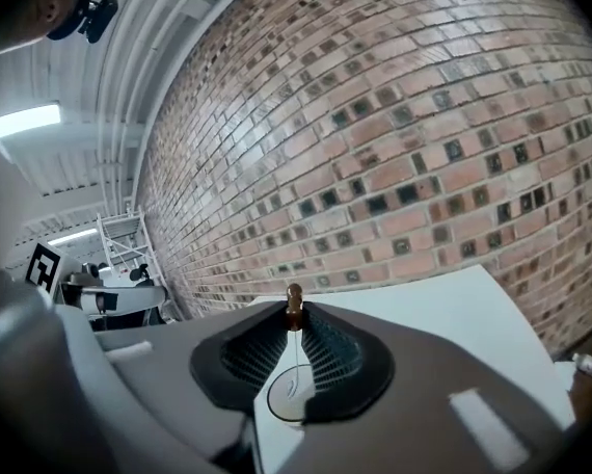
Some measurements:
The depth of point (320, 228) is 45.5 cm.
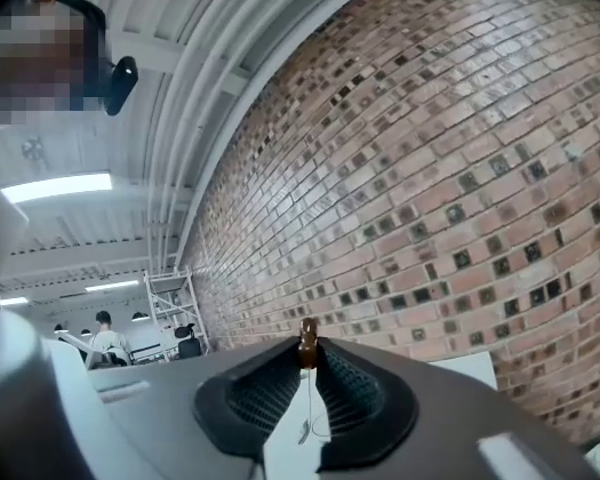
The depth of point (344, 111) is 57.5 cm.
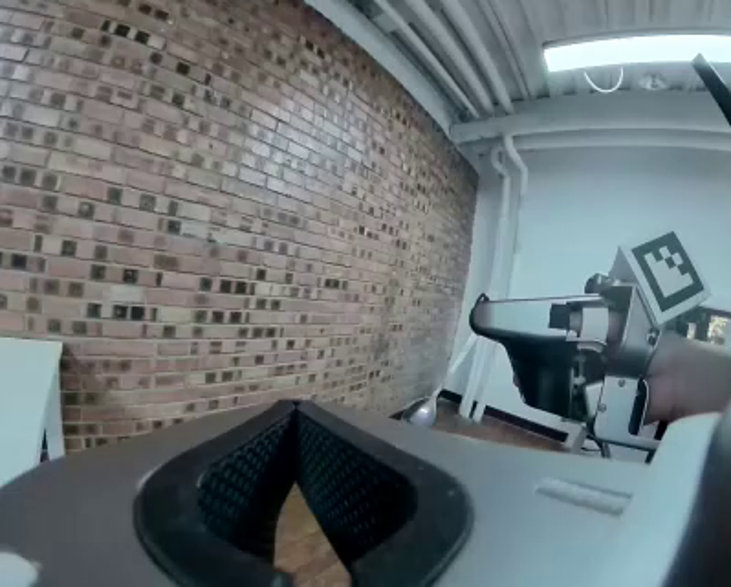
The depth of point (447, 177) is 219.2 cm.
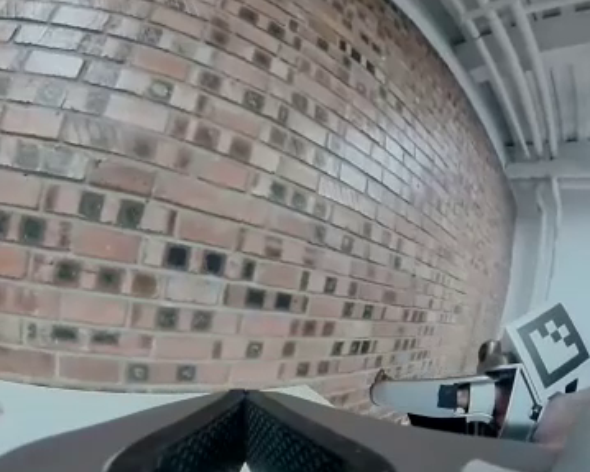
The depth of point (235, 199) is 49.5 cm.
